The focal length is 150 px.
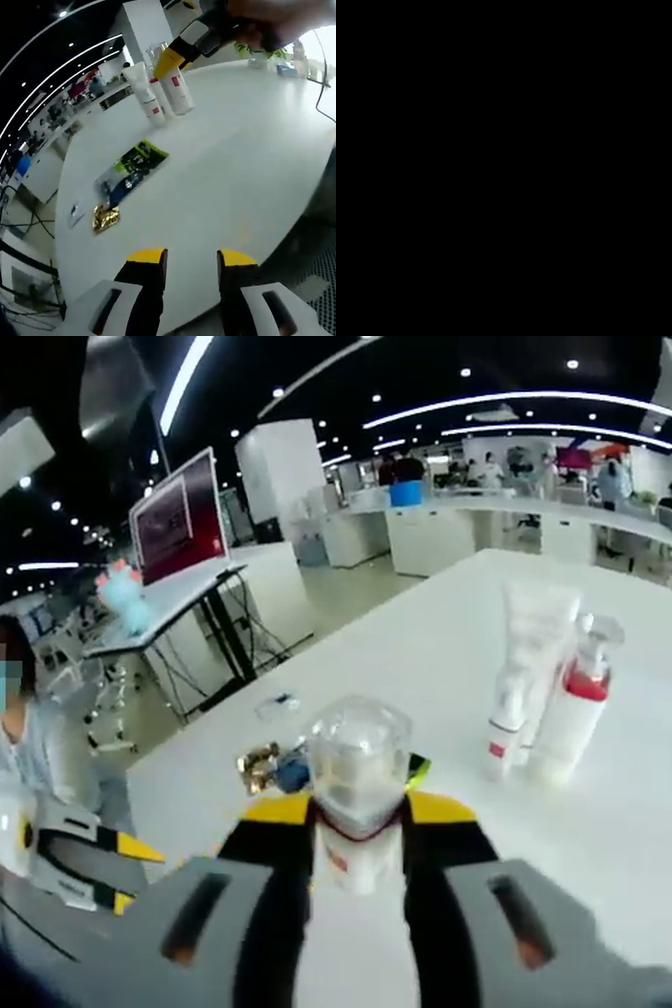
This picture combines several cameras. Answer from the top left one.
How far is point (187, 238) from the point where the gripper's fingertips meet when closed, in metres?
0.049

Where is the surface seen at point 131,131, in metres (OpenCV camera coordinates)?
(-0.113, -0.111, 0.439)

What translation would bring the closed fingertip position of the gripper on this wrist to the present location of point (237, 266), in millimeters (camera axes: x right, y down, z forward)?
(23, -3, -49)

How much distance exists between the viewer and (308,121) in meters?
0.217

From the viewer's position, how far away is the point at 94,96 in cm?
343.3

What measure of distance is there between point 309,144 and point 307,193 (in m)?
0.119

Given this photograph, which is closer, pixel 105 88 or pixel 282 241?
pixel 282 241

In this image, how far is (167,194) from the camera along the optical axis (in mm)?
220

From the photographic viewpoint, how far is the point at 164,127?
378mm

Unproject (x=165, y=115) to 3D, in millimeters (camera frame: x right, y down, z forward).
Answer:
(-10, -144, 393)

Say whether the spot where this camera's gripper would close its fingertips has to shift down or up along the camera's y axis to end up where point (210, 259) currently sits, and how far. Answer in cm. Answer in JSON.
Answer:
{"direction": "down", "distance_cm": 3.6}

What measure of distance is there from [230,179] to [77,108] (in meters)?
4.403

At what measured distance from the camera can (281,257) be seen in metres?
0.098

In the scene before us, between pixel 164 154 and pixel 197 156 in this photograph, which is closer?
pixel 197 156

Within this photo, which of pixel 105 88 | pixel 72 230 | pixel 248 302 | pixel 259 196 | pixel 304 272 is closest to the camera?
pixel 248 302

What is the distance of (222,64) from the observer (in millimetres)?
1058

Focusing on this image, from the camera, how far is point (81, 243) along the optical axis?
0.712 ft

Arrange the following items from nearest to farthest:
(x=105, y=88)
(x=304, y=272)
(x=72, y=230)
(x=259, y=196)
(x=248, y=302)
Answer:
(x=248, y=302) < (x=304, y=272) < (x=259, y=196) < (x=72, y=230) < (x=105, y=88)

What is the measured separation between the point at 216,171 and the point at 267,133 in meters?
0.140

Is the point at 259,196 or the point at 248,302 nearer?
the point at 248,302

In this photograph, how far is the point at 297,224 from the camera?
0.112 metres

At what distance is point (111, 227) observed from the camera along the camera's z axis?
217mm

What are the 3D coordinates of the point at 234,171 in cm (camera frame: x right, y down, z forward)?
(9.8, 0.4, 20.4)

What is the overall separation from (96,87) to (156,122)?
4.151 m

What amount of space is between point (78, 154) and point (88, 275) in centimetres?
48.7

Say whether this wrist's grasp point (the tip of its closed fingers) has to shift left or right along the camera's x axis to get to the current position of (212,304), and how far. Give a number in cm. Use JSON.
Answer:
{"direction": "right", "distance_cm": 2.0}

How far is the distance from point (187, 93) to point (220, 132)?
12.3 centimetres
